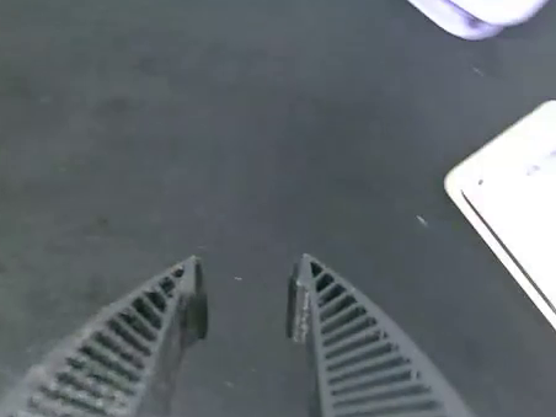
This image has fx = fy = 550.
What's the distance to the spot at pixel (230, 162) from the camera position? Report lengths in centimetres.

25.6

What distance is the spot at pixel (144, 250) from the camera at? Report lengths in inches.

9.6

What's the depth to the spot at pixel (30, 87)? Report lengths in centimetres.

25.3

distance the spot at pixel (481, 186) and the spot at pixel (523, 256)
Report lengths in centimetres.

3.7

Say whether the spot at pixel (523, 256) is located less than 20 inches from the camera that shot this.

Yes

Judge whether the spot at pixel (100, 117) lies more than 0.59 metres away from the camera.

No

